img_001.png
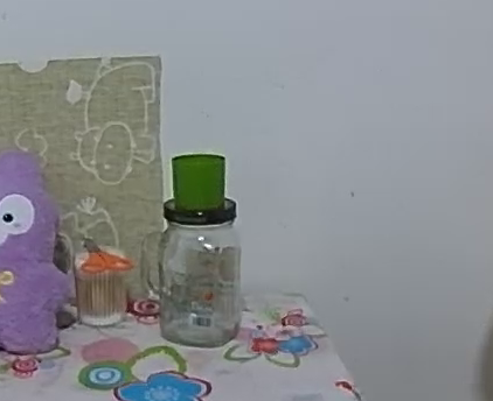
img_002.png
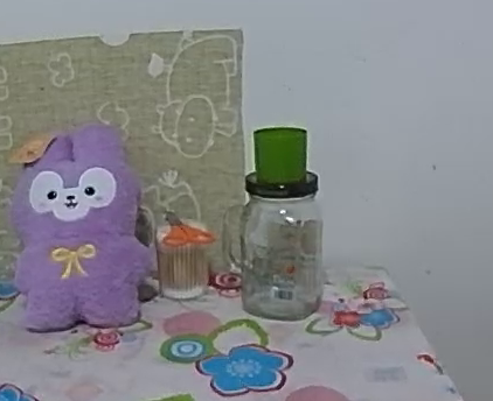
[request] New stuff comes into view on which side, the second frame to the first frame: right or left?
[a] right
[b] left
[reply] a
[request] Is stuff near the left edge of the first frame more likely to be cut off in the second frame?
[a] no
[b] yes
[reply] a
